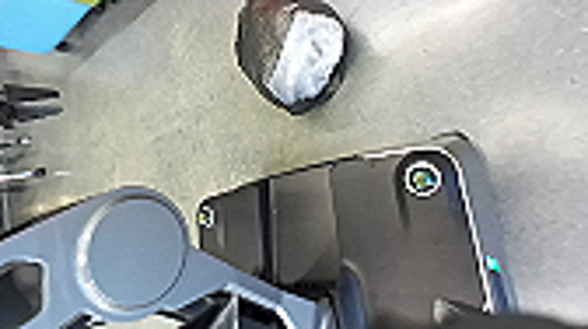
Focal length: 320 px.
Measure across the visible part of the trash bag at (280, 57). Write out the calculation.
Physical size: about 28.2 cm
Endpoints: (239, 57), (344, 57)
Size in the image = 344 - 239 = 105 px
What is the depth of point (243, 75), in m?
1.10
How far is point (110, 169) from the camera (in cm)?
167.1
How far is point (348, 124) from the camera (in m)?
0.88
